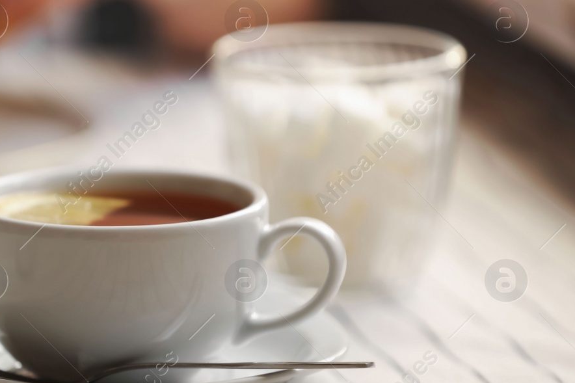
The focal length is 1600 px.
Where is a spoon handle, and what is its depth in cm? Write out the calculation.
Location: (246, 365)
Edge pixels: (95, 378), (373, 363)
Size in the image = √((373 - 95)² + (378 - 363)²) = 278 px
Physical size ≈ 8.4 cm
Distance from the camera = focal length · physical size / size in the image = 1600 · 8.4 / 278 = 48.3 cm
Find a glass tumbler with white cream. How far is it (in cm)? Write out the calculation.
Location: (345, 138)
Edge pixels: (289, 25), (416, 277)
Size in the image = √((416 - 289)² + (277 - 25)²) = 282 px
Physical size ≈ 10.8 cm
Distance from the camera = focal length · physical size / size in the image = 1600 · 10.8 / 282 = 61.3 cm
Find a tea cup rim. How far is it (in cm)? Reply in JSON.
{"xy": [64, 171], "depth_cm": 54.8}
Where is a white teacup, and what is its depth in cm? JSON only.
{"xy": [130, 275], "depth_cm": 48.4}
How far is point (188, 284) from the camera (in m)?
0.49
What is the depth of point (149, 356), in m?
0.49
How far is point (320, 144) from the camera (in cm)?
61.0
